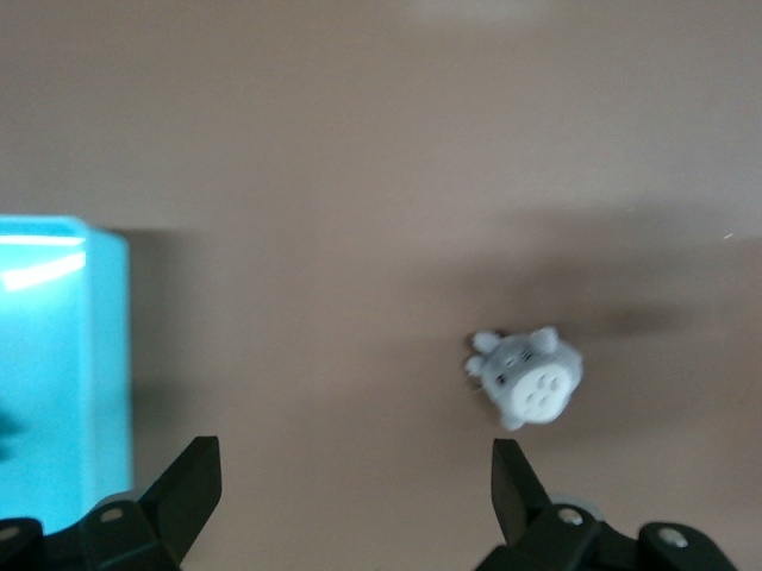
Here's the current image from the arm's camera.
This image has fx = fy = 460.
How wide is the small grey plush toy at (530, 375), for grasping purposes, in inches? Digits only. 3.8
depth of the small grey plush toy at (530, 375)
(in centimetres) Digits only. 42.6
